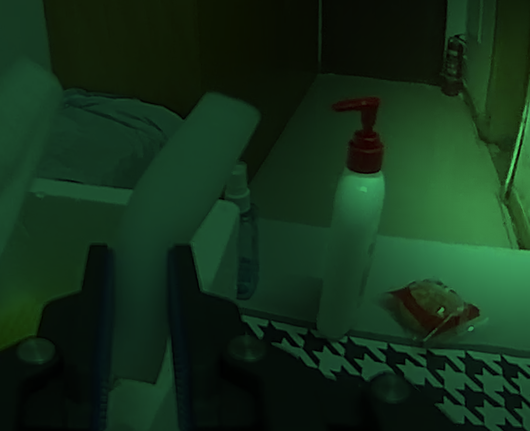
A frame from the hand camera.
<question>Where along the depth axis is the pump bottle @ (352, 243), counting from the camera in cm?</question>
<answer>35.4cm.</answer>
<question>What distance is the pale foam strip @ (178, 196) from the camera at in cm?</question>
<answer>13.9cm.</answer>
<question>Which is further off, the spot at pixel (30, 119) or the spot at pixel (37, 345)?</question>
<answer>The spot at pixel (30, 119).</answer>
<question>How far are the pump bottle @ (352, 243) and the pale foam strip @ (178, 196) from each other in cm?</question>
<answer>23.6cm.</answer>
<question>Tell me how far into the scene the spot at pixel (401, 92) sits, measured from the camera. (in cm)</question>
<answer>343.0cm.</answer>
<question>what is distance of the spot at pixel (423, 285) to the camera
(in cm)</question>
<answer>43.5cm.</answer>
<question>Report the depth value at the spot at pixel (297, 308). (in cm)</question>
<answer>44.0cm.</answer>
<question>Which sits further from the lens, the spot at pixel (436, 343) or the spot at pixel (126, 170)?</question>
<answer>The spot at pixel (126, 170).</answer>
